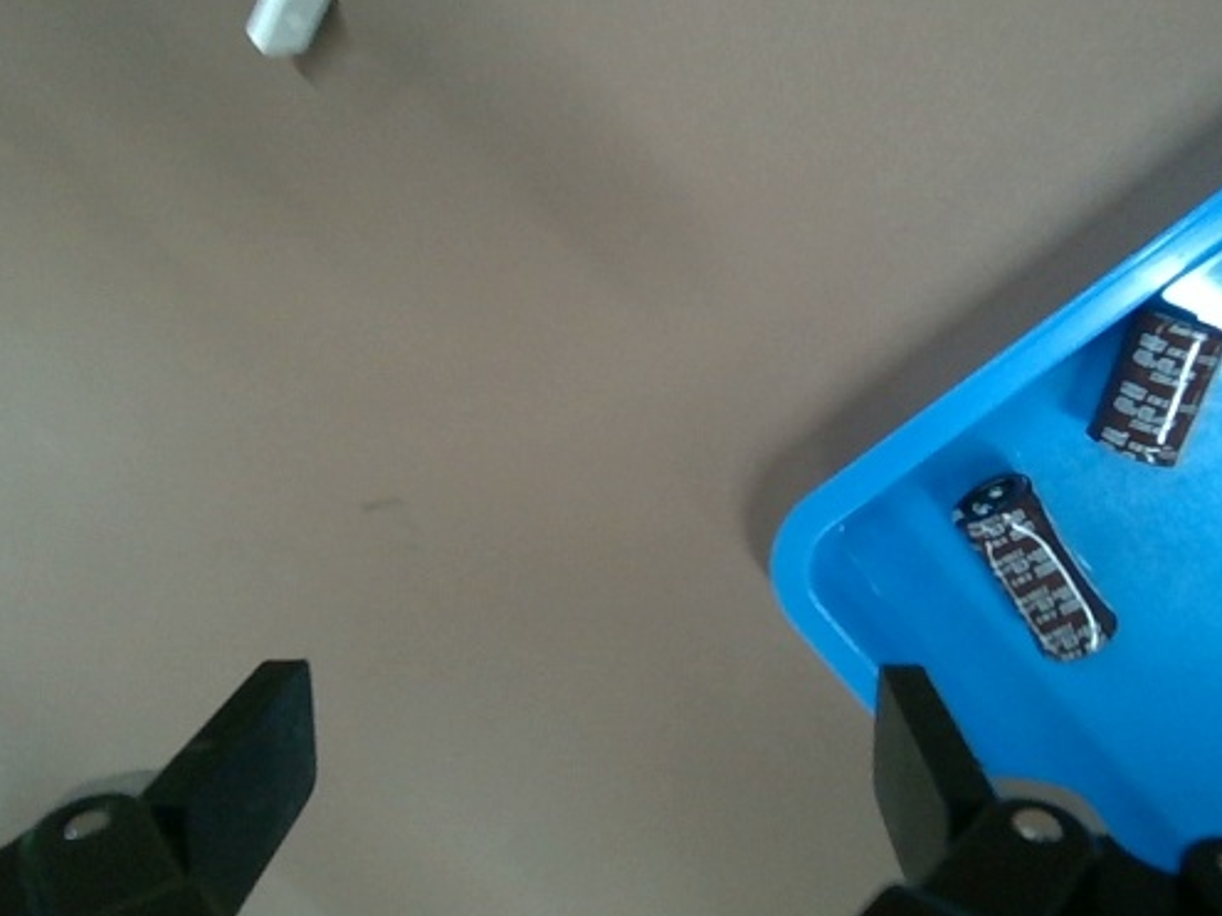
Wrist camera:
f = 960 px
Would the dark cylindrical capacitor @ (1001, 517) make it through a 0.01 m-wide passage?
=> Nope.
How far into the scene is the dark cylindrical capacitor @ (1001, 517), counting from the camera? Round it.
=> 32 cm.
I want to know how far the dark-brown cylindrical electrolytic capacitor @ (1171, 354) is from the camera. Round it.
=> 29 cm.
